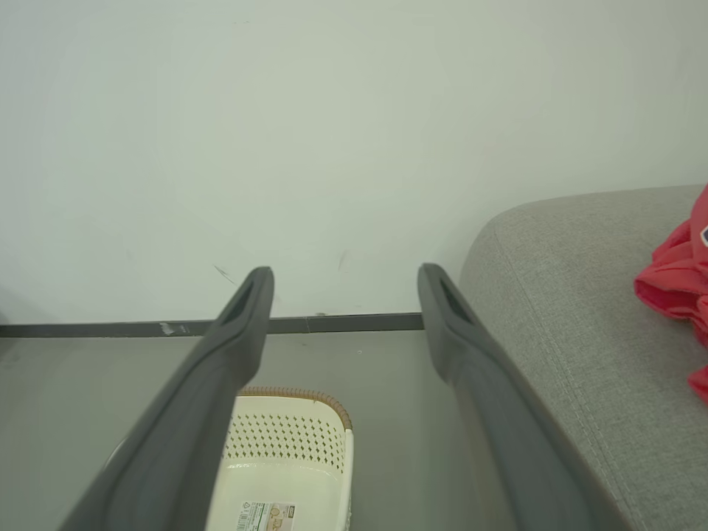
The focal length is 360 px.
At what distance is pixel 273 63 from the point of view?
0.51m

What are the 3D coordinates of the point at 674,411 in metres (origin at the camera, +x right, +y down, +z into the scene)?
(0.189, 0.086, 0.220)

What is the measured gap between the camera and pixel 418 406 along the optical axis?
638 millimetres

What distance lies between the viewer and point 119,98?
1.819ft

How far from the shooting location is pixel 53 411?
70.9 cm

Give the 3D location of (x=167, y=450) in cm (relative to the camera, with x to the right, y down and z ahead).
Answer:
(-3.1, 3.1, 5.8)

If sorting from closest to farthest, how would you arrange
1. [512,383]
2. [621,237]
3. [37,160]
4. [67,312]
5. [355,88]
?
[512,383] → [621,237] → [355,88] → [37,160] → [67,312]

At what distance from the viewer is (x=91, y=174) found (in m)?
0.64

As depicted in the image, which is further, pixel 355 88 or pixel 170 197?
pixel 170 197

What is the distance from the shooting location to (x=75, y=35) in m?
0.50

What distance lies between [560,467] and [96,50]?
0.72 m

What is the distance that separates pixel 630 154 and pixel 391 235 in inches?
14.23

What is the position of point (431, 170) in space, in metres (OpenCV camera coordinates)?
(0.121, -0.148, 0.578)

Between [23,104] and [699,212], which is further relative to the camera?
[23,104]

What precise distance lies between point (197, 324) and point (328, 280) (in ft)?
1.15

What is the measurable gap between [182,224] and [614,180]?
72.8 centimetres

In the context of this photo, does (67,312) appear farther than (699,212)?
Yes

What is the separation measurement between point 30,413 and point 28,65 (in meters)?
0.69

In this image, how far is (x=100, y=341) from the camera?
2.884 ft

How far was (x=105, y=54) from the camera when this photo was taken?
51.7 cm

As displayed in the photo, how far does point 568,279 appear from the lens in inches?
13.09

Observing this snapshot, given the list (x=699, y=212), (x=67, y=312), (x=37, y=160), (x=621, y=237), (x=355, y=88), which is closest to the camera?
(x=699, y=212)

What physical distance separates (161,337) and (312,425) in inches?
21.25
